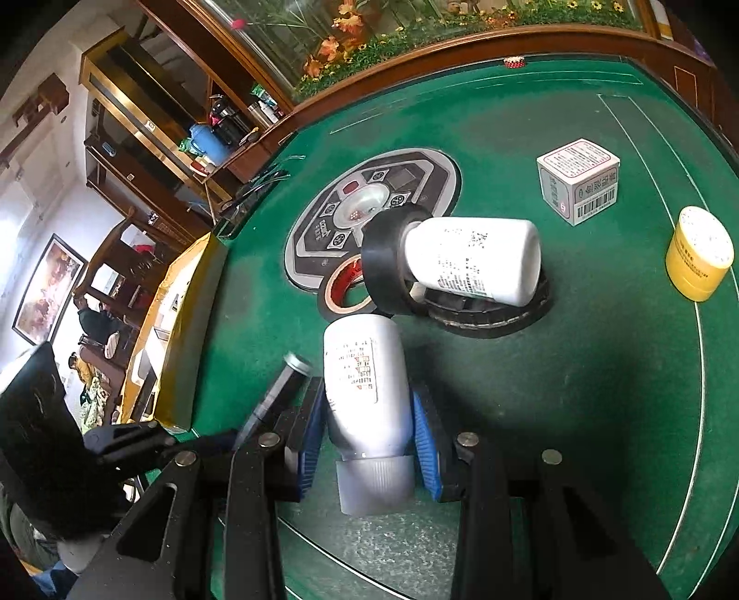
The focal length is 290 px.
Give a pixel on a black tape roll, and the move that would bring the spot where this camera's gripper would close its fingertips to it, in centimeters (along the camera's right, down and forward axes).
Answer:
(384, 263), offset (0.6, -5.8, -0.2)

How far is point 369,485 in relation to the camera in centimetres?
8.8

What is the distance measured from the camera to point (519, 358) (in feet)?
0.406

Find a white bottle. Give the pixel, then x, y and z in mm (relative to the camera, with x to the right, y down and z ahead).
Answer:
(365, 383), at (-1, 26, 100)

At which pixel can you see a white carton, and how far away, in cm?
(578, 180), 11.1 cm

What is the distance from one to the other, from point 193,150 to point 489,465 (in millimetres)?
2259

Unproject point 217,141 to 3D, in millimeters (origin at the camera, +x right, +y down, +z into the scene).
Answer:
(-964, -1084, 1387)

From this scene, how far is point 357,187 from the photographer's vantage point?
0.940ft

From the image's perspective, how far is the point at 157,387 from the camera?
0.213 metres

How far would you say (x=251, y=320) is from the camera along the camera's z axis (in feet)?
0.866

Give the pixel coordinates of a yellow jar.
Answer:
(700, 259)

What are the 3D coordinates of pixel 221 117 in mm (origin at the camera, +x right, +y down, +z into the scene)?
(-980, -1294, 1380)

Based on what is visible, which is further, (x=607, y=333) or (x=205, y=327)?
(x=205, y=327)

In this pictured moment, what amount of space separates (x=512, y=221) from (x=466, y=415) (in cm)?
8.9

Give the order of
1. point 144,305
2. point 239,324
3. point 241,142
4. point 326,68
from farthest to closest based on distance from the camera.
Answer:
1. point 144,305
2. point 241,142
3. point 326,68
4. point 239,324

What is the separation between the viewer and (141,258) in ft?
2.556

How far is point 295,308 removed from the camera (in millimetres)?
234

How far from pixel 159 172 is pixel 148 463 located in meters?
4.177

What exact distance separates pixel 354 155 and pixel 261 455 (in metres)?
0.373

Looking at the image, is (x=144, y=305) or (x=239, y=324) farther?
(x=144, y=305)

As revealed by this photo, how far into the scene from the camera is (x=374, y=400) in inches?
3.83

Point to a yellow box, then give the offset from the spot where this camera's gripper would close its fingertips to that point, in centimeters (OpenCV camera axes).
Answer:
(176,333), offset (-20.9, -1.2, 12.7)
